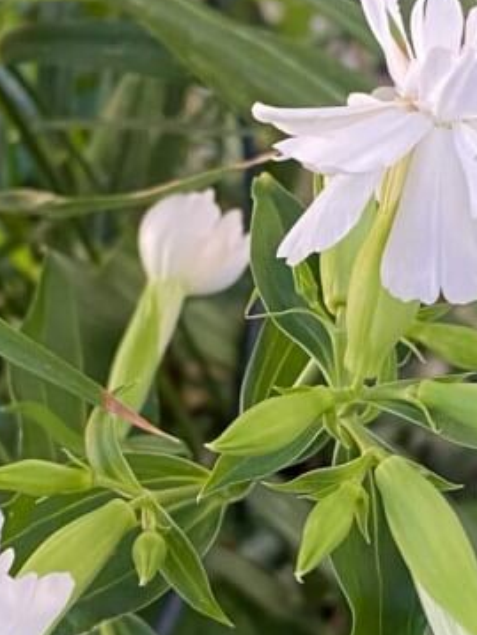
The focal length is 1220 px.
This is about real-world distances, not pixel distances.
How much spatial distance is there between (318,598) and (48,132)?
279mm

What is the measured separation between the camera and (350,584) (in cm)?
20

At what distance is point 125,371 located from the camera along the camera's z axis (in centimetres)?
26

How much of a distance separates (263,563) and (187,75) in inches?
11.1

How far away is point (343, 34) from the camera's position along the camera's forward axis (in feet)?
2.25

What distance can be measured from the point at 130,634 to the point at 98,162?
26 cm

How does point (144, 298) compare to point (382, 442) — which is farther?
point (144, 298)

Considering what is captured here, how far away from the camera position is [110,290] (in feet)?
1.24

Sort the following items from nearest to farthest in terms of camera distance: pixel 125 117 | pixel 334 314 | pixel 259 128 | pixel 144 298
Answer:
pixel 334 314 → pixel 144 298 → pixel 259 128 → pixel 125 117

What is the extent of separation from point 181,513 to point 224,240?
9 centimetres

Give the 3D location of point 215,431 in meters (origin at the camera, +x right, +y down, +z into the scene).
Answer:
(-0.01, 0.05, 0.52)

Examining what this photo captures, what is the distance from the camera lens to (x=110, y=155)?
458 mm

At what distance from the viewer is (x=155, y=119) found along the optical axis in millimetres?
439

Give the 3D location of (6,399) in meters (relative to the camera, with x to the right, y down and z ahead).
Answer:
(-0.08, 0.03, 0.42)

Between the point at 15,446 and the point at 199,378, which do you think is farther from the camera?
the point at 199,378

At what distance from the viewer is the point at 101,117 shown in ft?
1.47

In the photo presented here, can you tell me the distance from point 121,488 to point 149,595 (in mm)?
20

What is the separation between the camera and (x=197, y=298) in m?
0.50

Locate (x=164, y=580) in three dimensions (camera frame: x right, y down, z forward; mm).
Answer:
(-13, 46, 211)

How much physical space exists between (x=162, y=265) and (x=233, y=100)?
0.05 meters

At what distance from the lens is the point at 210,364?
0.52 metres

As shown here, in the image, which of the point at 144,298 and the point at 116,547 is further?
the point at 144,298

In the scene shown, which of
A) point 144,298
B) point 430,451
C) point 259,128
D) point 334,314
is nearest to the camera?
point 334,314
